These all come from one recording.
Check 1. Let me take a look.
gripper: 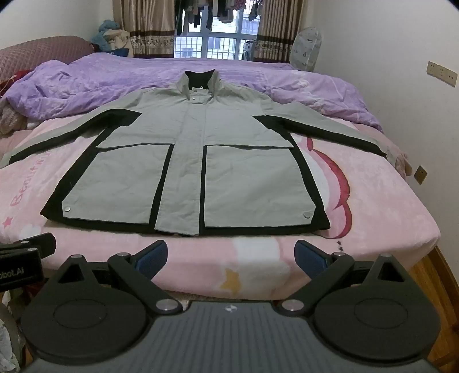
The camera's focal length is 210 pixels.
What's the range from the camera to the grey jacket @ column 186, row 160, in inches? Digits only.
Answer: 16.4
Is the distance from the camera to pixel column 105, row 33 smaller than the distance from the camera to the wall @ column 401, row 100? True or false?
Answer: false
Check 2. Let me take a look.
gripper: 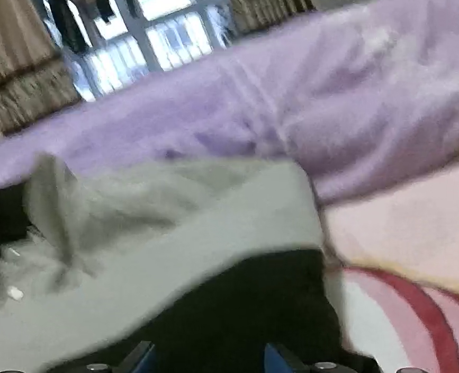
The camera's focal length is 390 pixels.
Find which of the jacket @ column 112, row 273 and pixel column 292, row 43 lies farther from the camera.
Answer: pixel column 292, row 43
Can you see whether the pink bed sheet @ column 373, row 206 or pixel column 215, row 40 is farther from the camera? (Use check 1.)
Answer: pixel column 215, row 40
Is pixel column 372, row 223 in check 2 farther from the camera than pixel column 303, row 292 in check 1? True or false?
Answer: true
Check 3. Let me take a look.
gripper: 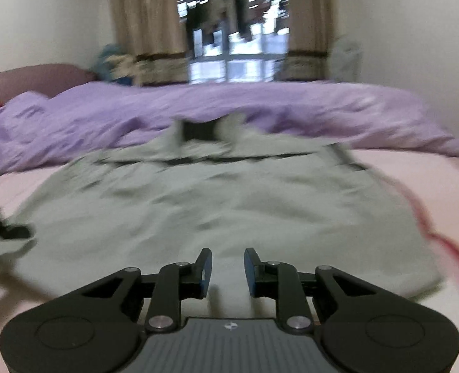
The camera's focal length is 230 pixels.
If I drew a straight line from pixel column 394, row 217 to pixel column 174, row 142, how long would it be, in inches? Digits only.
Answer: 15.8
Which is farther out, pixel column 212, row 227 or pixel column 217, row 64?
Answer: pixel column 217, row 64
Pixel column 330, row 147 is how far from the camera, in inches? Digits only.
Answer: 15.0
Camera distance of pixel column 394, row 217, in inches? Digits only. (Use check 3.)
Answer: 8.6
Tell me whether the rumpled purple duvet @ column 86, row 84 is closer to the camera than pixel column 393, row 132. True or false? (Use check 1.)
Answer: true
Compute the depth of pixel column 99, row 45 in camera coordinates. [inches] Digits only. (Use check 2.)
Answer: 126.0
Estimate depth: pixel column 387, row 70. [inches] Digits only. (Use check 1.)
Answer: 41.5
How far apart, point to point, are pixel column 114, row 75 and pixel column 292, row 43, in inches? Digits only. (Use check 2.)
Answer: 123.7
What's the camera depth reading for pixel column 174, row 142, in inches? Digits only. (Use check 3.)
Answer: 17.9
